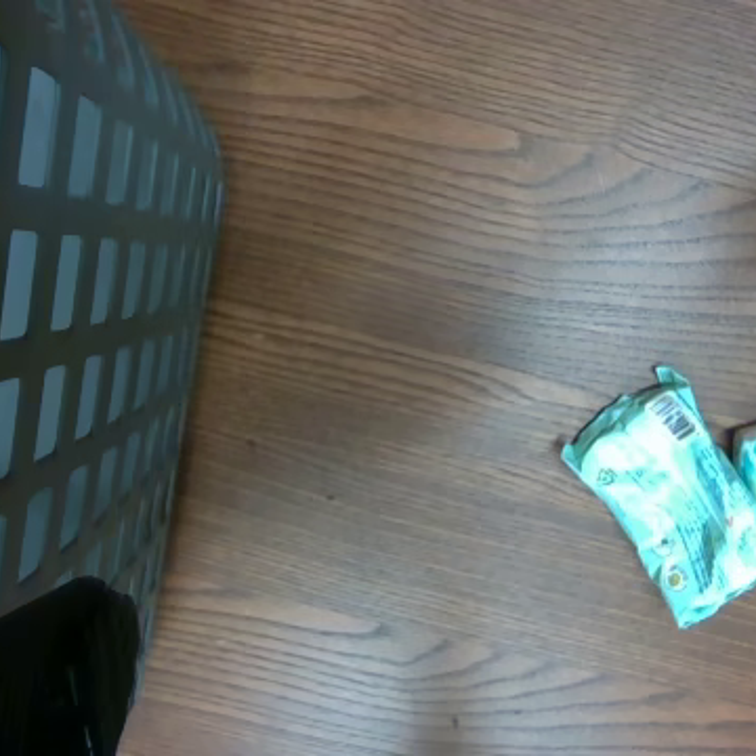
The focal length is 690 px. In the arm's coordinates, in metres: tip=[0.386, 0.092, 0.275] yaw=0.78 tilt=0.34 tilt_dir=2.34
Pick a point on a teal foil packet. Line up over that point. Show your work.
Teal foil packet: at (645, 458)
Spot straight below the gripper: (446, 381)
Error right in the image ≈ 0.104 m
Error up in the image ≈ -0.037 m
Image right, in the arm's axes = (cos(yaw), sin(yaw)) = (cos(0.78), sin(0.78)) = (0.711, 0.703)
Image up, in the arm's axes = (-sin(yaw), cos(yaw)) = (-0.703, 0.711)
Move = error right · image right + error up · image up = 0.104 · (0.711, 0.703) + (-0.037) · (-0.703, 0.711) = (0.100, 0.047) m
Goal = tip + move = (0.386, 0.092) + (0.100, 0.047) = (0.486, 0.139) m
Length of the move = √(0.100² + 0.047²) = 0.110 m
Lined up before the move (within 0.02 m)? 0.110 ≥ 0.02, so no
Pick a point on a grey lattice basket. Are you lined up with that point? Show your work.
Grey lattice basket: at (66, 181)
Spot straight below the gripper: (446, 381)
Error right in the image ≈ -0.097 m
Error up in the image ≈ 0.073 m
Image right, in the arm's axes = (cos(yaw), sin(yaw)) = (cos(0.78), sin(0.78)) = (0.711, 0.703)
Image up, in the arm's axes = (-sin(yaw), cos(yaw)) = (-0.703, 0.711)
Move = error right · image right + error up · image up = -0.097 · (0.711, 0.703) + 0.073 · (-0.703, 0.711) = (-0.120, -0.016) m
Goal = tip + move = (0.386, 0.092) + (-0.120, -0.016) = (0.266, 0.076) m
Length of the move = √((-0.120)² + (-0.016)²) = 0.121 m
Lined up (within 0.02 m)? 0.121 ≥ 0.02, so no
